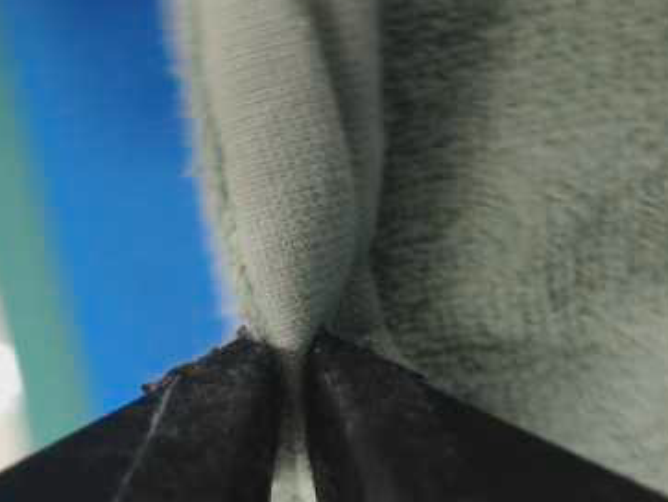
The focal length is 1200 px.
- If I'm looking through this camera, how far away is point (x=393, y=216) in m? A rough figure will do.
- 0.17 m
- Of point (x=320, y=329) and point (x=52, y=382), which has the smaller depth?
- point (x=320, y=329)
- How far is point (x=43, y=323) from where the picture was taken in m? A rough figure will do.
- 0.21 m
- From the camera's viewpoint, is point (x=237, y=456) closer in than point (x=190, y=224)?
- yes
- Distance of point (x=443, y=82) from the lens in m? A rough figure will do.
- 0.17 m
